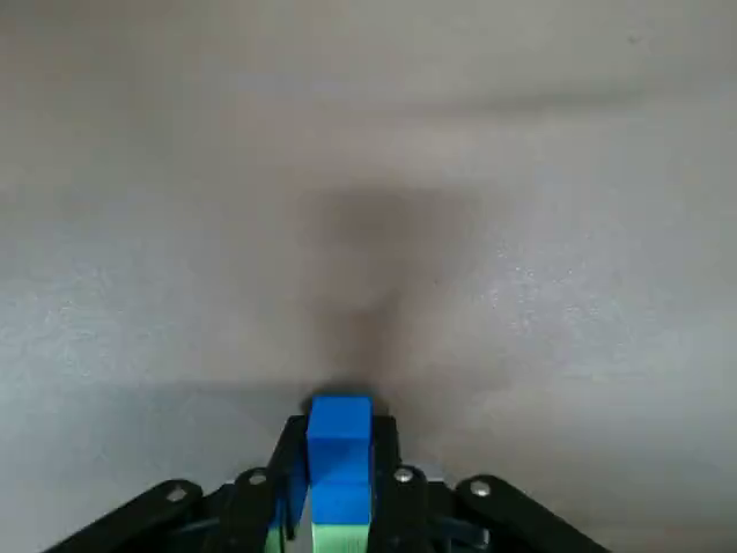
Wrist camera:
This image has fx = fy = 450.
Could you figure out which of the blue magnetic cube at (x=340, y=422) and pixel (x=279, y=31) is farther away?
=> blue magnetic cube at (x=340, y=422)
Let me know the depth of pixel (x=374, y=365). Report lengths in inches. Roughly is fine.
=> 6
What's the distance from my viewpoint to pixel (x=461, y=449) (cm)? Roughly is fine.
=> 16
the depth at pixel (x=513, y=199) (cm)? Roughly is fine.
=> 13
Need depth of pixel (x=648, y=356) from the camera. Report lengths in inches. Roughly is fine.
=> 6
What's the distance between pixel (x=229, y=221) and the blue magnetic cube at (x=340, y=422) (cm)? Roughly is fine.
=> 7
